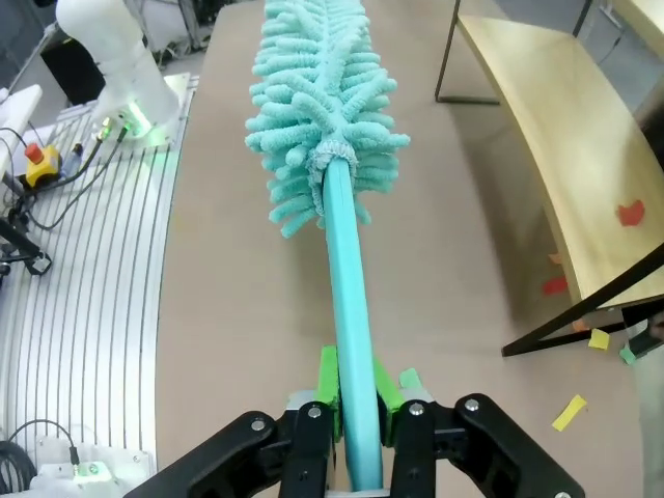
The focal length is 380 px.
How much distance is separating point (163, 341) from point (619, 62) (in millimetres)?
3392

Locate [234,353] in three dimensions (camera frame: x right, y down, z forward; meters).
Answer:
(-0.106, 0.107, 0.399)

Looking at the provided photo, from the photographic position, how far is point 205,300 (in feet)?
1.393

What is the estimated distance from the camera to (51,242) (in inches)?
24.39

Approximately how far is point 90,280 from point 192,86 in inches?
19.56

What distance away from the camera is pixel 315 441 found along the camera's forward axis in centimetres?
9.2

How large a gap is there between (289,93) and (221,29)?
675mm

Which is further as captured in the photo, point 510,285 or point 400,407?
point 510,285

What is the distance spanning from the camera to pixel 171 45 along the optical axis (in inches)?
74.28

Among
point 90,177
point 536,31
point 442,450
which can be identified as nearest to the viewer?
point 442,450

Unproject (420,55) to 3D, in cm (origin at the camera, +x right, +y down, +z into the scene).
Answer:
(16.6, -36.9, 60.6)

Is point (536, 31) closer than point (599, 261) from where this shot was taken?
No

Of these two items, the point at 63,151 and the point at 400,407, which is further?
the point at 63,151

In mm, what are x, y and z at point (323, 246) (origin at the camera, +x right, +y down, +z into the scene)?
(-8, -13, 450)

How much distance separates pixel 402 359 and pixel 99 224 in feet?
1.980

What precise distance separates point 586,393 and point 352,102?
1.426ft

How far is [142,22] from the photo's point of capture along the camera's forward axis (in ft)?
5.671

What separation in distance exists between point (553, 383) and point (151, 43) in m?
2.492

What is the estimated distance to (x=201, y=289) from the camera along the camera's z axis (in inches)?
16.93

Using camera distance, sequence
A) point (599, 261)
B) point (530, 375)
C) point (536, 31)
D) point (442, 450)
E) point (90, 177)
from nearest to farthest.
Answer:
1. point (442, 450)
2. point (599, 261)
3. point (530, 375)
4. point (536, 31)
5. point (90, 177)

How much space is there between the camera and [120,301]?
566 mm

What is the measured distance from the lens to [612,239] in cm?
26.7

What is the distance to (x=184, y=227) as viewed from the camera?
466 millimetres
